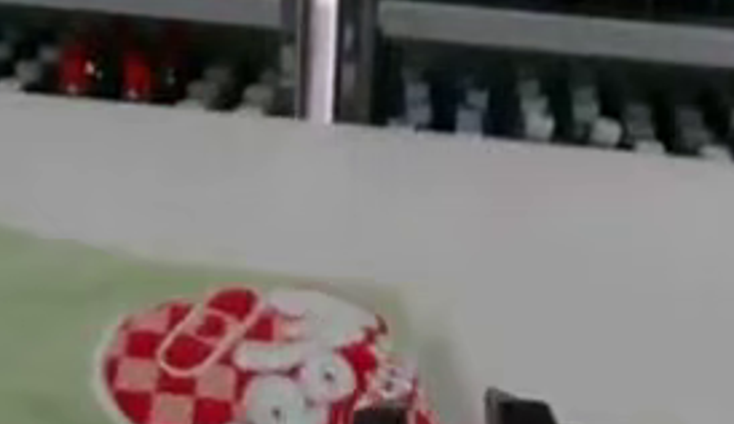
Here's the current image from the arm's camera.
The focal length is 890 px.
the spot at x=132, y=299 z distance from camera - 30.7 cm
the spot at x=30, y=73 depth estimate - 114.6 cm
the shirt near x=261, y=382 depth value - 26.5 cm
relative depth the spot at x=384, y=114 wrt the spot at x=183, y=156 - 72.7 cm
